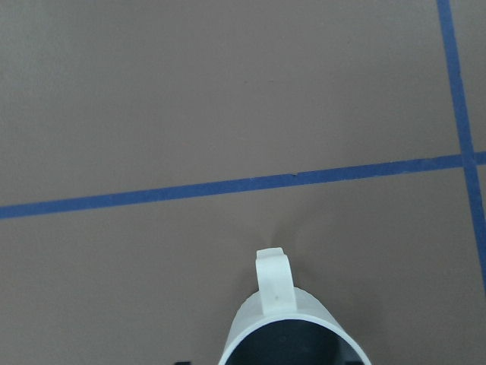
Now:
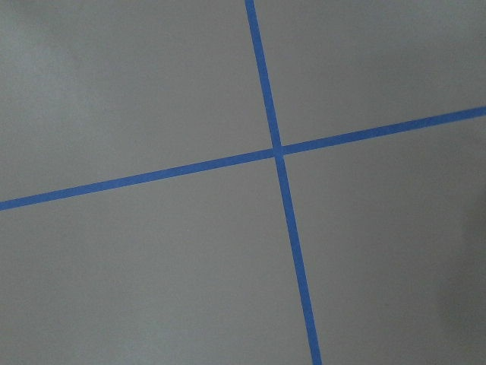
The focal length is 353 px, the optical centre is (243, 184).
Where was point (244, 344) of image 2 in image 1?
out of view
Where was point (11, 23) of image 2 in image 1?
out of view
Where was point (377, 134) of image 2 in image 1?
[98, 203]
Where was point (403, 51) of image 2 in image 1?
[145, 95]
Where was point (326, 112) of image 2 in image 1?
[36, 168]
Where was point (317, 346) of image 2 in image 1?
out of view
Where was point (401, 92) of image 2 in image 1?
[136, 149]
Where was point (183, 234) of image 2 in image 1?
out of view
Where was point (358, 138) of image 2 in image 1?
[72, 206]
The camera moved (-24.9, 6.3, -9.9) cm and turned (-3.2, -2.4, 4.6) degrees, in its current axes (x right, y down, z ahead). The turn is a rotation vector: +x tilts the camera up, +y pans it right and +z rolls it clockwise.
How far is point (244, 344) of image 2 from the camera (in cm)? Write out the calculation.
Match in image 1: out of view, so can't triangulate
Depth: about 39.2 cm
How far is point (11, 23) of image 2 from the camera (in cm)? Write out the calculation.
Match in image 1: out of view, so can't triangulate
Depth: about 42.9 cm
